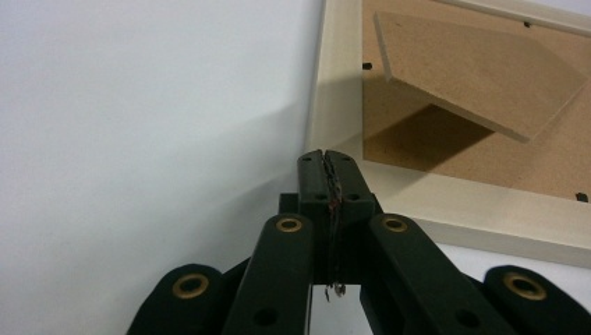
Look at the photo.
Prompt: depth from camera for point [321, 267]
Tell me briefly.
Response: The z-distance from the camera to point [321, 267] is 80 mm.

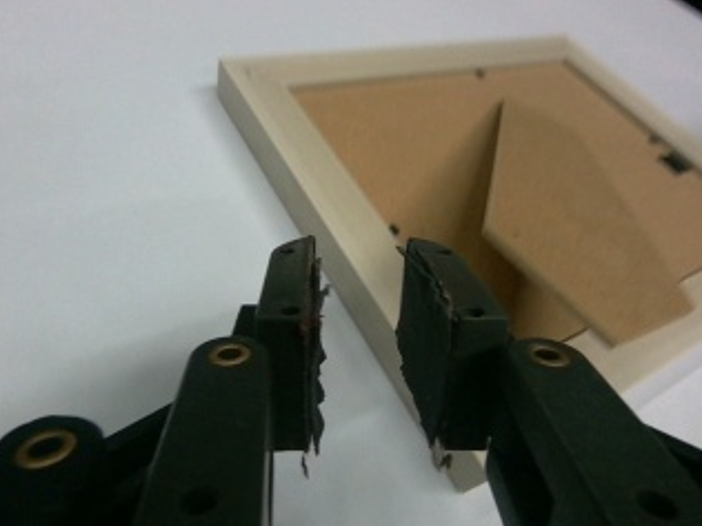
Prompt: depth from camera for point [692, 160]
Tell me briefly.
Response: The z-distance from the camera to point [692, 160] is 277 mm.

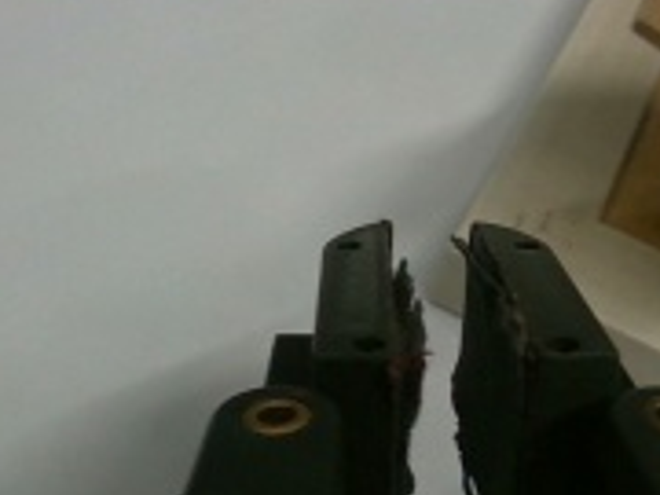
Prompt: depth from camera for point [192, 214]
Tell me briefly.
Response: The z-distance from the camera to point [192, 214] is 169 mm.

